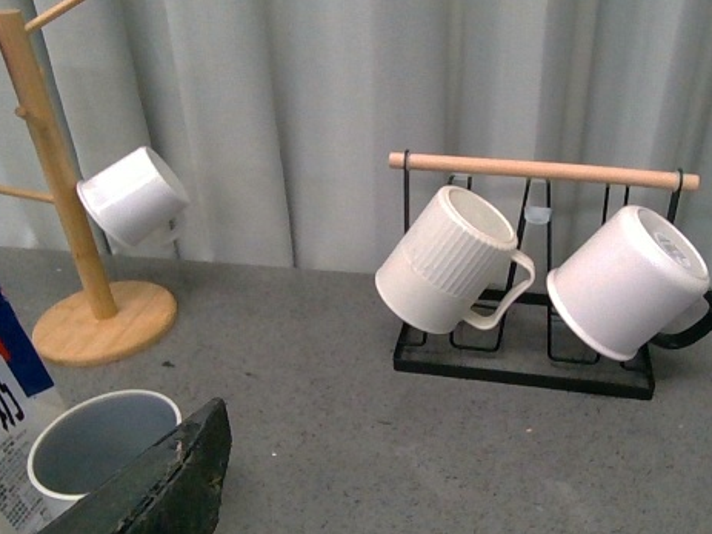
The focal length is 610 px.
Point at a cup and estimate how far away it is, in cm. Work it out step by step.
Pixel: (460, 242)
Endpoints: (414, 327), (502, 214)
Span in pixels = √((502 − 414)² + (327 − 214)²) = 143 px
Physical span ≈ 11.5 cm
Depth = focal length × physical span ÷ span in pixels = 610 × 11.5 ÷ 143 = 49.1 cm
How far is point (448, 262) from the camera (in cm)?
46.2
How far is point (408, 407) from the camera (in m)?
0.505
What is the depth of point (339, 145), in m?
0.616
